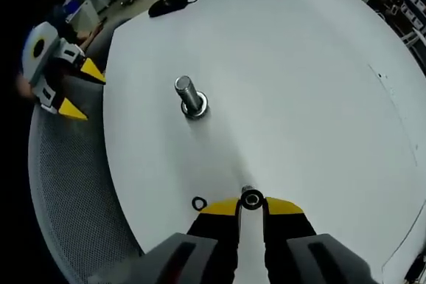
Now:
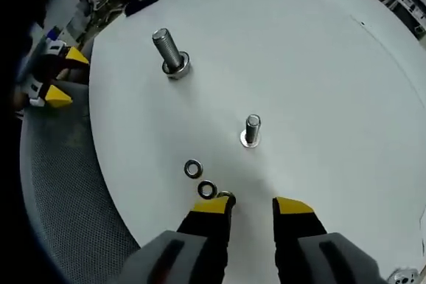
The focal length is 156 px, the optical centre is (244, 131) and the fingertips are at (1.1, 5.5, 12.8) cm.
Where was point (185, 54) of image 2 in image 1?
[203, 96]
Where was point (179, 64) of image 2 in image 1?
[198, 108]
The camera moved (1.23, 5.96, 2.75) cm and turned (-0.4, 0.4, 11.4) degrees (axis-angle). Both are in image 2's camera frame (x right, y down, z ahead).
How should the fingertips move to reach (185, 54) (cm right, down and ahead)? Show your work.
Match in image 1: (203, 96)
Lens distortion: too large to triangulate
Estimated depth ≈ 16.6 cm
Right of the camera ≈ -7.3 cm
Down from the camera ≈ -9.5 cm
From the fingertips = (right, down, depth) − fingertips = (-7.3, -9.5, 16.6) − (1.1, 5.5, 12.8) = (-8.4, -15.0, 3.8) cm
If I closed now, would that point be between the fingertips? no
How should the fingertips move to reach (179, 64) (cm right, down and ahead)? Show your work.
Match in image 1: (198, 108)
Lens distortion: too large to triangulate
Estimated depth ≈ 16.1 cm
Right of the camera ≈ -7.7 cm
Down from the camera ≈ -7.9 cm
From the fingertips = (right, down, depth) − fingertips = (-7.7, -7.9, 16.1) − (1.1, 5.5, 12.8) = (-8.8, -13.4, 3.3) cm
If I closed now, would that point be between the fingertips? no
